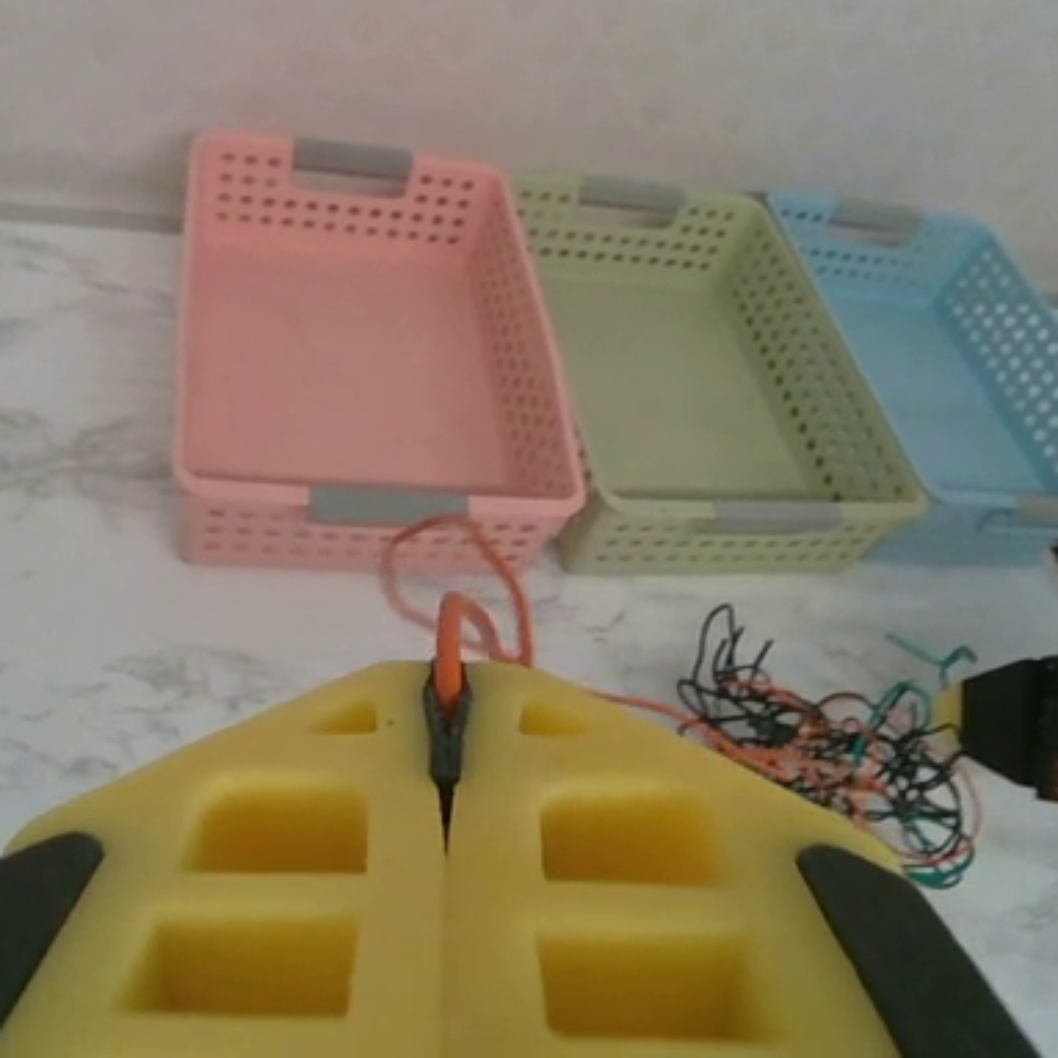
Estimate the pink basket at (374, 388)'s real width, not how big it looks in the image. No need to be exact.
Something like 233mm.
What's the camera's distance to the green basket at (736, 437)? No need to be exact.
Roughly 737mm.
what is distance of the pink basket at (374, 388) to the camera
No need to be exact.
About 684mm from the camera.
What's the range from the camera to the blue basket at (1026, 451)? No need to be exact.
Depth: 798mm.
